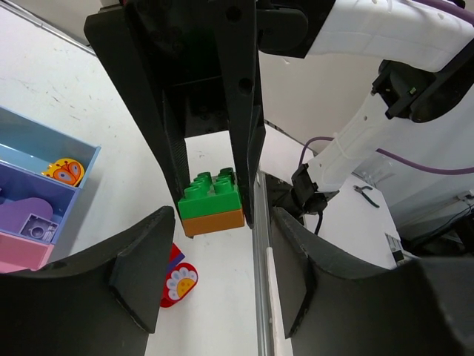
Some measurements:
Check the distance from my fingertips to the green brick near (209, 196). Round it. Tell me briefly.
Something like 1 cm.

